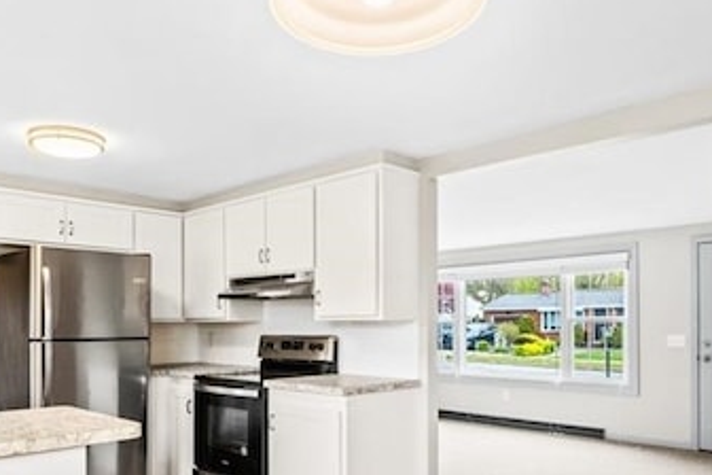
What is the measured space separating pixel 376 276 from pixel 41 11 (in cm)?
201

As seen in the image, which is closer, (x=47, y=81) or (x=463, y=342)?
(x=47, y=81)

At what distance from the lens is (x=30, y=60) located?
238 cm

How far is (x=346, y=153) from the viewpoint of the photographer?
367 cm

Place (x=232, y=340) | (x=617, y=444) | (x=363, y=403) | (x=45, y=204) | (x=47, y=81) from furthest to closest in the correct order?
(x=617, y=444), (x=232, y=340), (x=45, y=204), (x=363, y=403), (x=47, y=81)

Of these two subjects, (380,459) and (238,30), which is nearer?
(238,30)

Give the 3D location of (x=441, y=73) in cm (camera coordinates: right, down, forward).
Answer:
(34, -63, 255)

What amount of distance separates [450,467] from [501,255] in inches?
129

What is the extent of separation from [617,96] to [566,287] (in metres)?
4.91

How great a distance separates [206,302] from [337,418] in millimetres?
1834

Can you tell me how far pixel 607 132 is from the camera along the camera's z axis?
9.83 ft

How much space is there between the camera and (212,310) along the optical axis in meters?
4.56

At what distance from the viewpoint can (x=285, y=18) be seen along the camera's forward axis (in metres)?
1.32

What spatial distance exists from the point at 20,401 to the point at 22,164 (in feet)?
4.81

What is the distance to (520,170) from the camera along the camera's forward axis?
4184 millimetres

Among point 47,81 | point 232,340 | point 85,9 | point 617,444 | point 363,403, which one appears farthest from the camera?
point 617,444

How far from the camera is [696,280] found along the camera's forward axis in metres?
6.26

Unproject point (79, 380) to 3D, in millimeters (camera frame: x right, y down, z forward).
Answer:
(-1768, 919, 3800)

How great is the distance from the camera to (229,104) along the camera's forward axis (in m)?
2.88

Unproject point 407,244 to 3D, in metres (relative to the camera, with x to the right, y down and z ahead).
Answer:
(0.30, 0.06, 3.62)

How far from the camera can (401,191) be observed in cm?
363

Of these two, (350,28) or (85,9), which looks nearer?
(350,28)

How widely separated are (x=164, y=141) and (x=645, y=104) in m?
2.39
